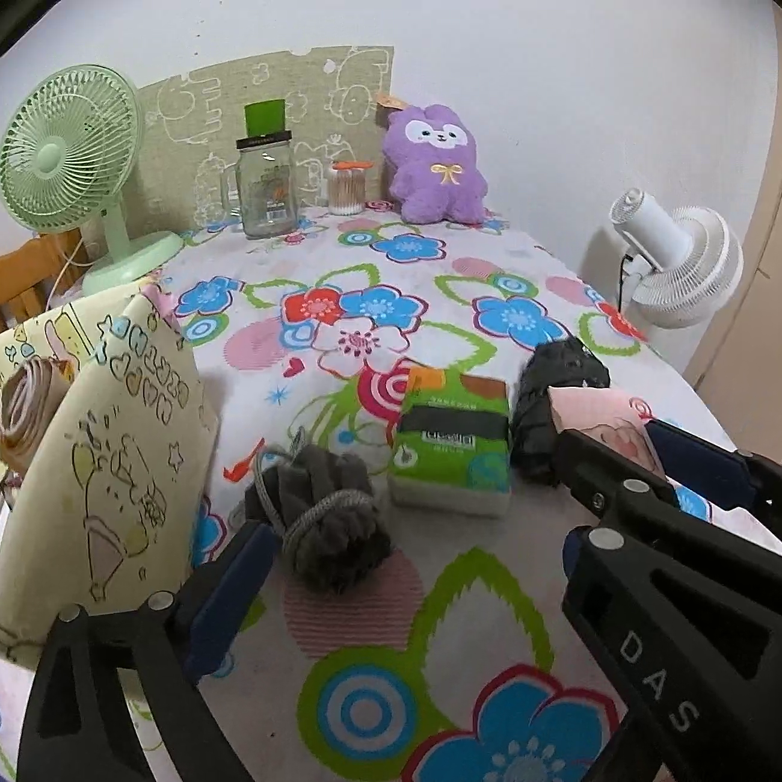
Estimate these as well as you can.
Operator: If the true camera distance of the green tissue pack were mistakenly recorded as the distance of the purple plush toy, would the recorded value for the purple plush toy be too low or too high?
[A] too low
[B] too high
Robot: [A]
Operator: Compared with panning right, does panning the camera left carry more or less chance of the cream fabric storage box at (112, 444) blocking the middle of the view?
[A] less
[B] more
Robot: [B]
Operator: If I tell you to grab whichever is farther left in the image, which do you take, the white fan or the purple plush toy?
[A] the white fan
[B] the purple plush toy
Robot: [B]
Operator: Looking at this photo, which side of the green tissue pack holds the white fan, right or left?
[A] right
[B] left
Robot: [A]
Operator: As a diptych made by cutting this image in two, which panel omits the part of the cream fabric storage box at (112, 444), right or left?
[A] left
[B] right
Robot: [B]
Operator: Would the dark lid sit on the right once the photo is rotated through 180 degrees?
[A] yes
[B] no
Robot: [A]
